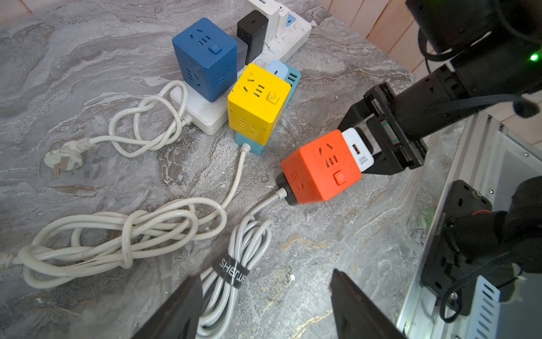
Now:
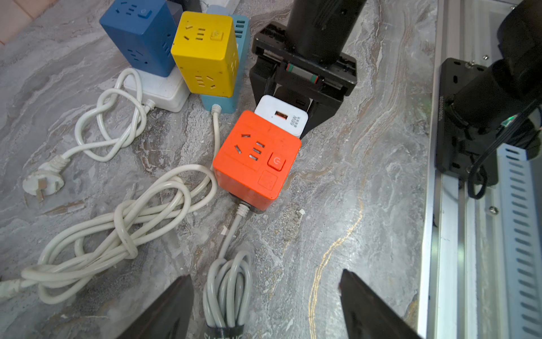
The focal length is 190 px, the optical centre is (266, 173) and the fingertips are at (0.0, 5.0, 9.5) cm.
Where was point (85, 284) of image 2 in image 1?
[72, 279]
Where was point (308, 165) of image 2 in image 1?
[311, 233]
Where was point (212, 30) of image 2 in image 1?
[270, 92]
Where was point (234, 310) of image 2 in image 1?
out of view
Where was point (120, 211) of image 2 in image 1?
[131, 220]
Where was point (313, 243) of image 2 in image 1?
[293, 312]
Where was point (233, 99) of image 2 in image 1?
[265, 145]
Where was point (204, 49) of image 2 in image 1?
[258, 107]
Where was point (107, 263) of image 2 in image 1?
[101, 267]
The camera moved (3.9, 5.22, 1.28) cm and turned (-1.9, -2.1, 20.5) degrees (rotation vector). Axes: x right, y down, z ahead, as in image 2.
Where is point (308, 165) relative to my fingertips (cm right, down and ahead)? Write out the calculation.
Match in image 1: (311, 233)
Lens distortion: small, but non-square pixels can throw off triangulation
Depth ≈ 25.6 cm
Right of the camera = (x - centre x) × depth / focal length = (308 - 266) × 25.6 / 190 = 5.7 cm
Down from the camera = (y - centre y) × depth / focal length = (165 - 173) × 25.6 / 190 = -1.1 cm
From the fingertips = (right, down, depth) - fingertips = (5.7, -1.1, 25.6) - (0.0, 5.0, 9.5) = (5.7, -6.1, 16.1) cm
If I closed now, would that point be between the fingertips? no
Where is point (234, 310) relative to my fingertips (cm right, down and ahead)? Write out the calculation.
Match in image 1: out of view, so can't triangulate
Depth ≈ 18.4 cm
Right of the camera ≈ -3.1 cm
Down from the camera ≈ 12.5 cm
From the fingertips = (right, down, depth) - fingertips = (-3.1, 12.5, 18.4) - (0.0, 5.0, 9.5) = (-3.1, 7.5, 8.9) cm
If I closed now, would that point be between the fingertips? no
